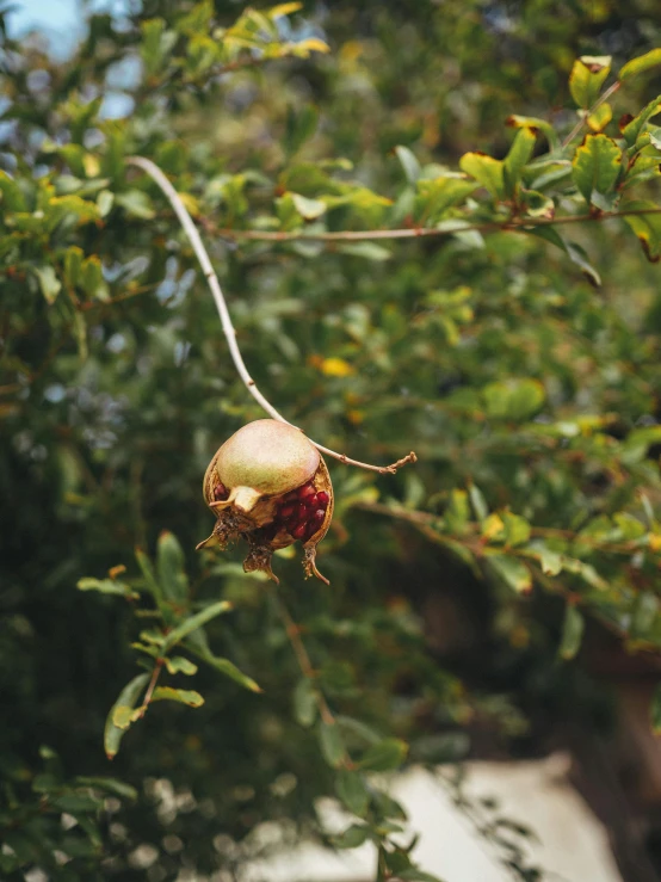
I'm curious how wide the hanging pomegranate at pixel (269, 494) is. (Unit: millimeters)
73 millimeters
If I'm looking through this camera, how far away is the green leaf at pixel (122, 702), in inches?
23.0 inches
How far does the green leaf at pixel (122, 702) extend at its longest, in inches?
2.0 inches
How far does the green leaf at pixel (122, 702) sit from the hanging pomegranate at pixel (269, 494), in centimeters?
19.5 centimeters
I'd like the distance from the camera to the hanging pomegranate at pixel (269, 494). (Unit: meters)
0.463 meters
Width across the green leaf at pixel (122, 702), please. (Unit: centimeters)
1.2 centimeters
